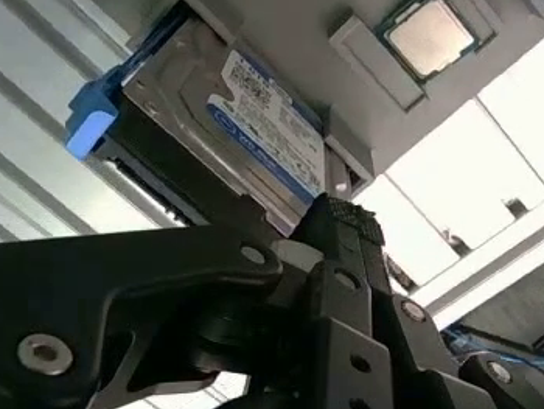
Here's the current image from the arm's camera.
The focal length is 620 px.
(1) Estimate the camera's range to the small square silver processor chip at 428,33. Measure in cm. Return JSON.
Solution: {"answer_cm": 29.0}
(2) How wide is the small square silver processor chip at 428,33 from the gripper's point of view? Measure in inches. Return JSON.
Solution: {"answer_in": 1.2}
